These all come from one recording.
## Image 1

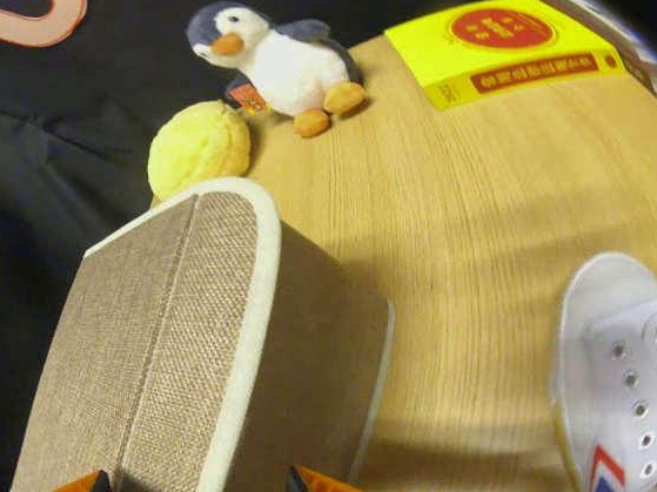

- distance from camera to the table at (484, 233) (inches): 11.2
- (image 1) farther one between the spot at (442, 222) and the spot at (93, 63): spot at (93, 63)
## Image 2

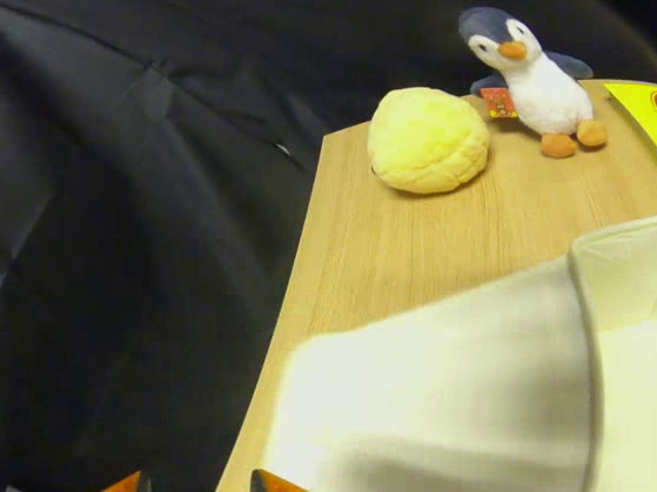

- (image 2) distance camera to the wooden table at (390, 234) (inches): 20.6
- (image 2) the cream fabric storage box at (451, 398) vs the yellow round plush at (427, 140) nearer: cream fabric storage box
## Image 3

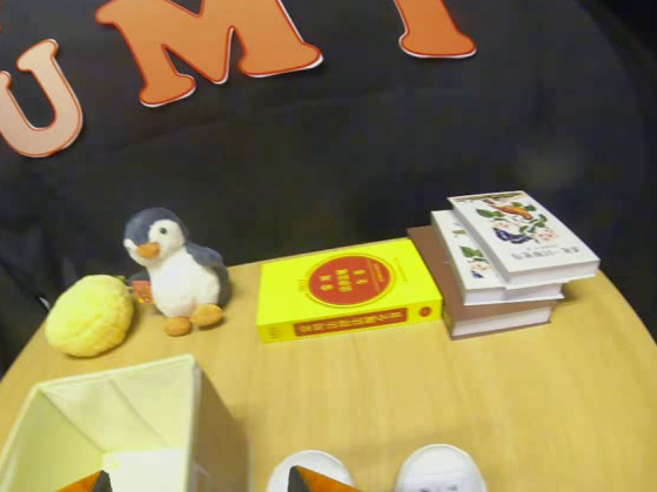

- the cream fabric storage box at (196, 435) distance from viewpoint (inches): 9.1
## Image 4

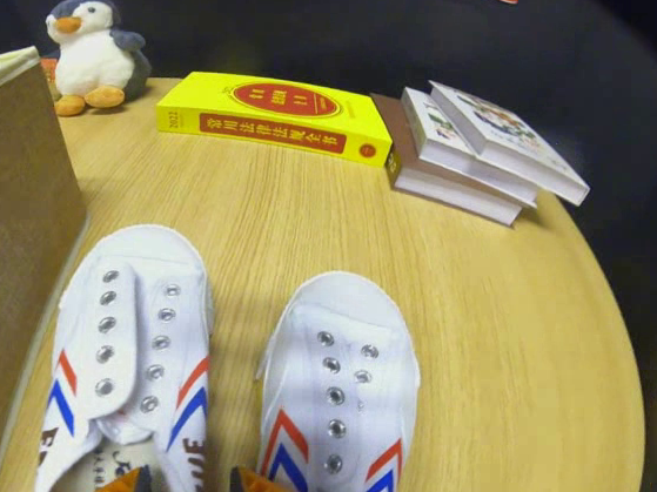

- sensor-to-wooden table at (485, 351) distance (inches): 10.7
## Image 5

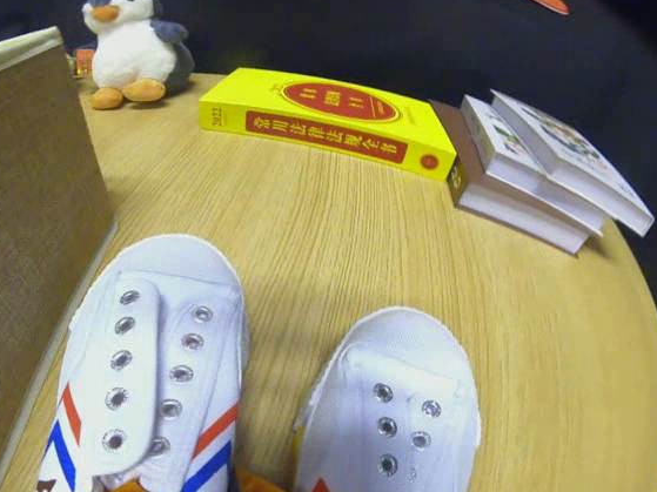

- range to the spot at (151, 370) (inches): 4.6
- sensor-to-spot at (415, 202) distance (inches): 13.8
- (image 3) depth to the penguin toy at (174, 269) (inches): 22.5
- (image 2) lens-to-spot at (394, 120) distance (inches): 18.7
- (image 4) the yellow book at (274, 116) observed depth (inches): 15.8
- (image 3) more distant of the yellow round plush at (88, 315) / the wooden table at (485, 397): yellow round plush
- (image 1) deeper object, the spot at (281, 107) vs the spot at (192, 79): spot at (192, 79)
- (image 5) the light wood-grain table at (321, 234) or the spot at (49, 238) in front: spot at (49, 238)
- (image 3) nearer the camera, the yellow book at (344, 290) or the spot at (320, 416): spot at (320, 416)
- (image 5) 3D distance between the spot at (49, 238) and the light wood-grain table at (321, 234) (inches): 7.2
